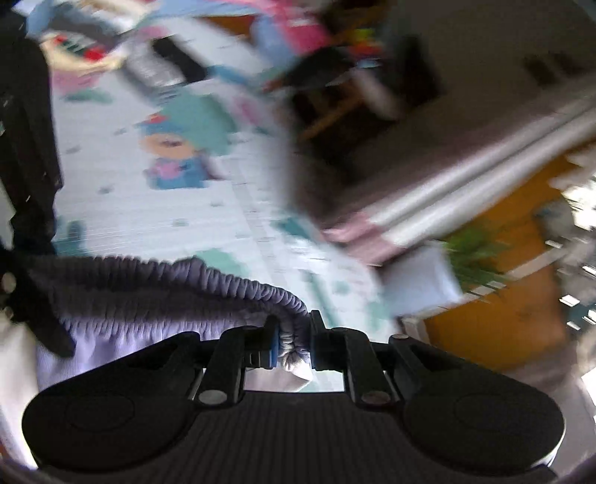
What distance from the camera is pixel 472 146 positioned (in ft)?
2.177

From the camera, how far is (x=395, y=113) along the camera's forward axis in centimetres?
115.6

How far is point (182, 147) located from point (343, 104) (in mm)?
746

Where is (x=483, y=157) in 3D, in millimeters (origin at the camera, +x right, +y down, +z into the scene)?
(581, -286, 662)

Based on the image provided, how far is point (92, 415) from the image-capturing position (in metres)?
0.039

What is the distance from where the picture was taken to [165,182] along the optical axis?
2.026ft

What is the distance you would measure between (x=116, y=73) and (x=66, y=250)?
1.961 ft

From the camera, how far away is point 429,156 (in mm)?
748

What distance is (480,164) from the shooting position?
0.691 metres

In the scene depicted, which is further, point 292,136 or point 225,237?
point 292,136

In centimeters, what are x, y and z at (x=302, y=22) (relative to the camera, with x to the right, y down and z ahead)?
(4.0, -98.9, 89.3)

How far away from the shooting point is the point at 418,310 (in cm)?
129.2

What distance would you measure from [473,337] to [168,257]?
1626 millimetres

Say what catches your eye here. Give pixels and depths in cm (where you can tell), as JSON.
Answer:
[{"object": "curtain", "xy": [465, 185], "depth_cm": 77.2}, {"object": "potted plant", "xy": [447, 268], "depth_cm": 111.4}, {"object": "waistband", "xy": [167, 282]}]

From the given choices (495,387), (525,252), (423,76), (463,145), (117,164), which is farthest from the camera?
(423,76)

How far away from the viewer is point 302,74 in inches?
45.52

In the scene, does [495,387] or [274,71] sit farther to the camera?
[274,71]

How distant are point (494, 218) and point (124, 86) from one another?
1.753 metres
